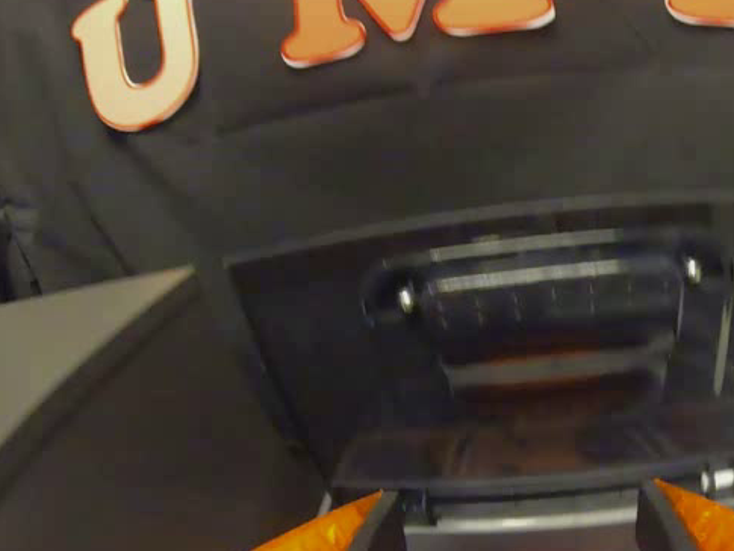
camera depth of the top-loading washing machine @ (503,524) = 32 cm
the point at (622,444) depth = 30 cm
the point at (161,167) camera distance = 77 cm
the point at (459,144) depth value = 63 cm
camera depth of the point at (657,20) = 48 cm
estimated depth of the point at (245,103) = 68 cm
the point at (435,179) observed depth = 66 cm
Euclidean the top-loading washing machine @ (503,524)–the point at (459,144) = 53 cm
